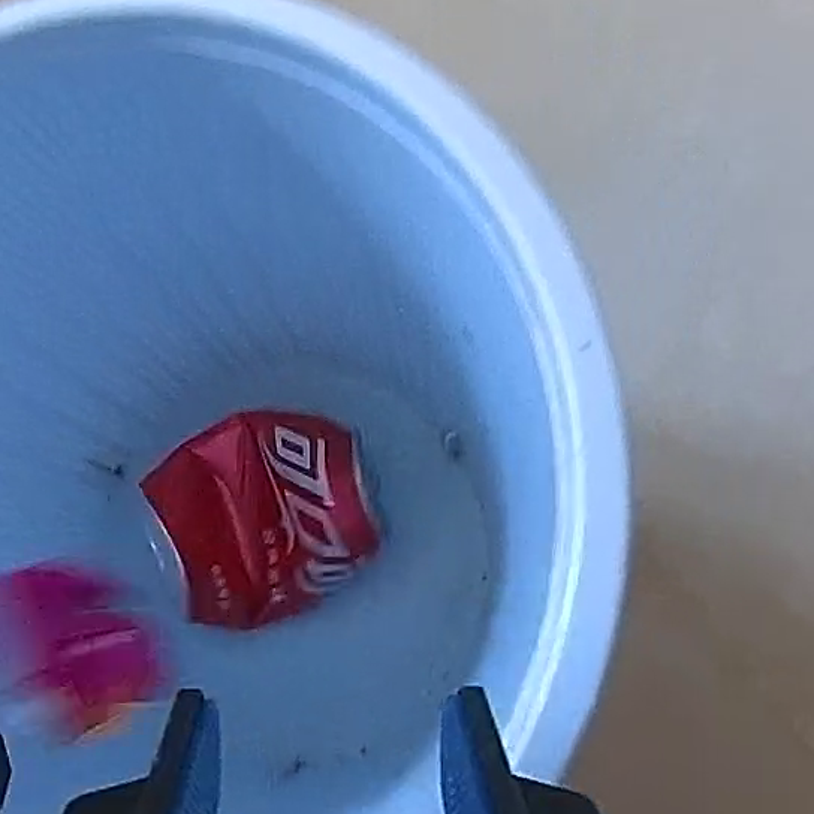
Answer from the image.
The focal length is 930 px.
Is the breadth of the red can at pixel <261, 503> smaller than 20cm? Yep.
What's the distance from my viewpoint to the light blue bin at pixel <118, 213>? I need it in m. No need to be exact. 0.24m or so.
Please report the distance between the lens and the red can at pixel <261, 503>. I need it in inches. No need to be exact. Somewhere near 14in.
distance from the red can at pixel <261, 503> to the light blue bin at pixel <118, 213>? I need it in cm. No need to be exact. Around 15cm.
